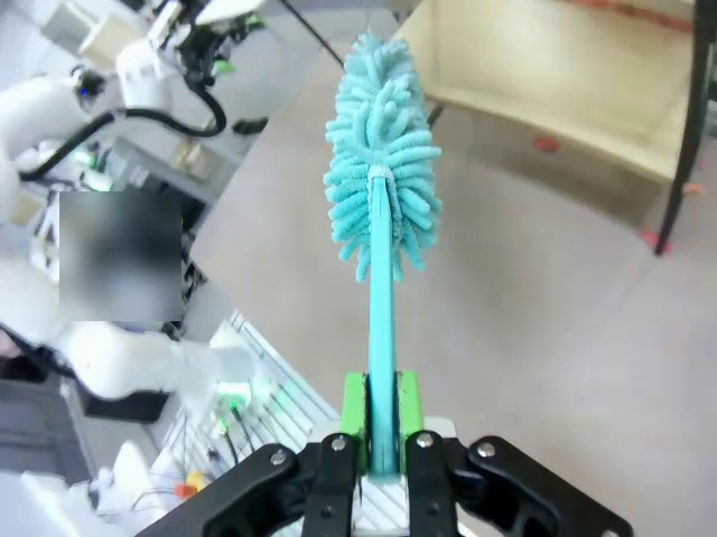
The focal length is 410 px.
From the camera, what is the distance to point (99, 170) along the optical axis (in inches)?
71.71

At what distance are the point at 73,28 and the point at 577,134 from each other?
6294 mm

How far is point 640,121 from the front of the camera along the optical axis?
11.09 inches

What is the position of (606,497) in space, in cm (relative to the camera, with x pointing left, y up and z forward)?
(-27.1, -23.8, 33.5)

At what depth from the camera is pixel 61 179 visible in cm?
152.3

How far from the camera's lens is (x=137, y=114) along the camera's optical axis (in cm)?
61.1

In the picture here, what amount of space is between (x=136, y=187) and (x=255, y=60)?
4.514 feet

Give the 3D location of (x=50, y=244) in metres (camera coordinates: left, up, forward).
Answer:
(1.737, 0.196, 1.834)

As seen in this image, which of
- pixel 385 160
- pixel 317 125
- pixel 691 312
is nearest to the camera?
pixel 385 160

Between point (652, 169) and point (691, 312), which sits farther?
point (691, 312)

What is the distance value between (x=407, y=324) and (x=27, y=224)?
291.5 centimetres

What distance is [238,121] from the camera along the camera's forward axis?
2.598 m

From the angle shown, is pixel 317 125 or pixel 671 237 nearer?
pixel 671 237

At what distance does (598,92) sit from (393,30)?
2.159 m

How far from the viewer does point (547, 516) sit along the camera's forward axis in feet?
0.245

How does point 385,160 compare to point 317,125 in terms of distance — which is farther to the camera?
point 317,125

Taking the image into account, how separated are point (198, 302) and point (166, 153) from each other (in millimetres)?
1423

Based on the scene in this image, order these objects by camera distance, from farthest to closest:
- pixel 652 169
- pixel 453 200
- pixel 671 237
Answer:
1. pixel 453 200
2. pixel 671 237
3. pixel 652 169

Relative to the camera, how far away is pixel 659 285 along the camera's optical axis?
0.371 m

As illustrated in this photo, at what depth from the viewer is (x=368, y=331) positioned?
56.2 cm

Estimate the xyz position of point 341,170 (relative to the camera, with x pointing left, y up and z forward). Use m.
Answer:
(0.008, 0.057, 0.209)

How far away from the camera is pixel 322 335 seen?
60.2 cm

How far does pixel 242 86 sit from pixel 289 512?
325.5cm
